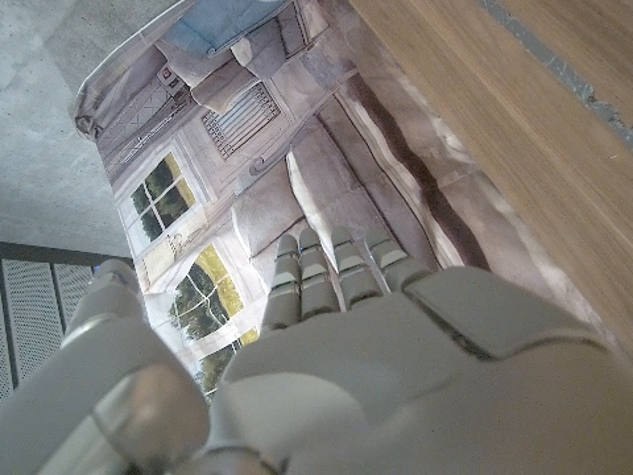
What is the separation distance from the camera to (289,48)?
0.756 meters

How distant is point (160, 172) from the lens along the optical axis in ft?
2.711

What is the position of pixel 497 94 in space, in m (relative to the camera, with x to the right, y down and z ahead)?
(0.233, -0.171, 0.411)

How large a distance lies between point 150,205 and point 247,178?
0.331 metres

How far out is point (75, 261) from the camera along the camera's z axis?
4.684 feet

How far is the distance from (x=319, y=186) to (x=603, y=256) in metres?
0.414

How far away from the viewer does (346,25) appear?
2.378 feet

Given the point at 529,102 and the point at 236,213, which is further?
the point at 236,213

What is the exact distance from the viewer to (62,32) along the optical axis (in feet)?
2.495

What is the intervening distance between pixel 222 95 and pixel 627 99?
78.4 cm

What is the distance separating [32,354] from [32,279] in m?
0.327

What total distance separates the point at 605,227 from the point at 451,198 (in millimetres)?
221

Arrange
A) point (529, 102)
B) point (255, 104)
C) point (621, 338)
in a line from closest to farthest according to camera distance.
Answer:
point (529, 102), point (621, 338), point (255, 104)

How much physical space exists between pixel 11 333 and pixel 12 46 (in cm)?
96.0

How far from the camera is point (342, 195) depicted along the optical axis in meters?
0.579

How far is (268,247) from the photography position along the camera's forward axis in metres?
0.604

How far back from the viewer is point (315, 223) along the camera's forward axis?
577 mm

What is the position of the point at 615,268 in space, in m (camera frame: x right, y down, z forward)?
(0.359, 0.035, 0.392)

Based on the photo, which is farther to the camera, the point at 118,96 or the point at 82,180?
the point at 82,180

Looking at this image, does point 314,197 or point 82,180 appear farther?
point 82,180

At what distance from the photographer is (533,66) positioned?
332 millimetres

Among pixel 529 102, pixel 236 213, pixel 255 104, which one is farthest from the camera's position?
pixel 255 104

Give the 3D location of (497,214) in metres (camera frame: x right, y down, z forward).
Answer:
(0.313, -0.036, 0.547)
